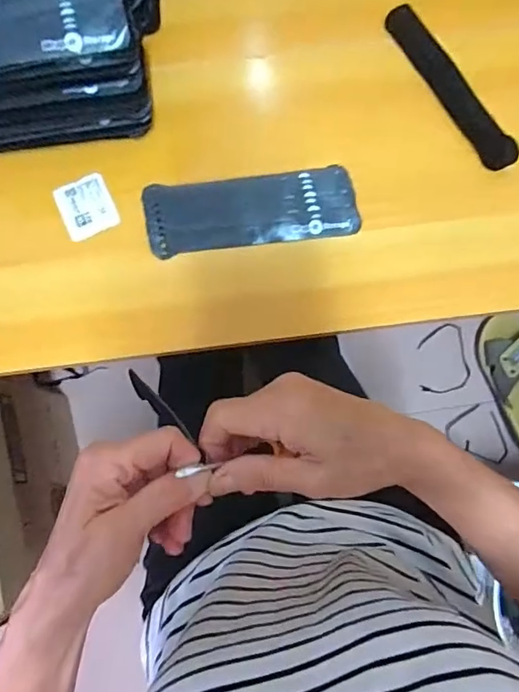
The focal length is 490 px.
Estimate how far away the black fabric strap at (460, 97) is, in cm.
48.8
